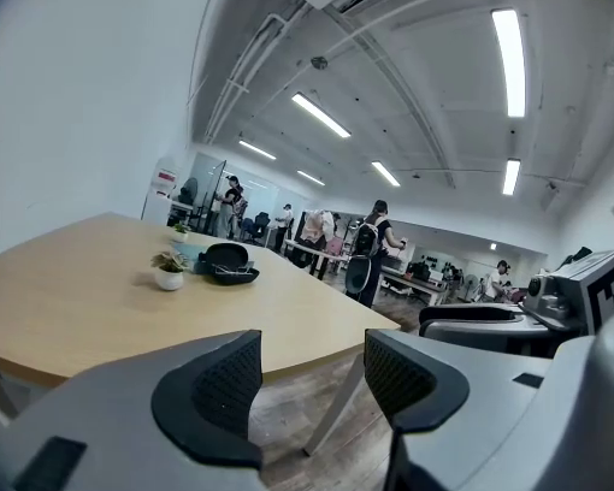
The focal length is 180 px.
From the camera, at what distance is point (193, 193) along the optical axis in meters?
4.44

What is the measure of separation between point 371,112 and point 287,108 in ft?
6.62

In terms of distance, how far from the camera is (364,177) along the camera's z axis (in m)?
5.92

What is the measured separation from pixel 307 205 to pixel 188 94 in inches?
183.65

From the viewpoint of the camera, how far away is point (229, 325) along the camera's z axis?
0.990 ft

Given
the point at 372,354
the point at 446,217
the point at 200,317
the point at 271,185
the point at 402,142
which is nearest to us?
the point at 372,354

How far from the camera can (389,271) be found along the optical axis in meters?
2.60

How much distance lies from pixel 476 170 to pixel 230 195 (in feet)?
17.89

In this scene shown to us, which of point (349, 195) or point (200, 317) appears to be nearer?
point (200, 317)

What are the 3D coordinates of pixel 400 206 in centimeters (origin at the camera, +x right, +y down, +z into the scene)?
(292.2, -122.1, 520.7)

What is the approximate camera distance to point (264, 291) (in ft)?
1.69

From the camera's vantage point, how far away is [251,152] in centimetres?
525.8

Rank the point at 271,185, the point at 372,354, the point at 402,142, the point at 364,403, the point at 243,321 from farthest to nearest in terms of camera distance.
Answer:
the point at 271,185, the point at 402,142, the point at 364,403, the point at 243,321, the point at 372,354

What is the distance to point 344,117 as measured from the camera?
349.6 centimetres

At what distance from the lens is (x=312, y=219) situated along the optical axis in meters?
2.50

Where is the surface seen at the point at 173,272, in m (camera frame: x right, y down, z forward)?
(-0.270, 0.056, 0.323)

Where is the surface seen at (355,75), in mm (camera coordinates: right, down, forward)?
(790, -2840, 2263)

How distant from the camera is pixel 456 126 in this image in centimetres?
220.8

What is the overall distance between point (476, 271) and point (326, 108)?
6226 mm

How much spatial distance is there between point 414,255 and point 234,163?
6506mm

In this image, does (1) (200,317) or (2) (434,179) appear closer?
(1) (200,317)

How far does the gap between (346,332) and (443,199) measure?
5.76m

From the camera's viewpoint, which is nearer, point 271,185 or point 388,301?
point 388,301
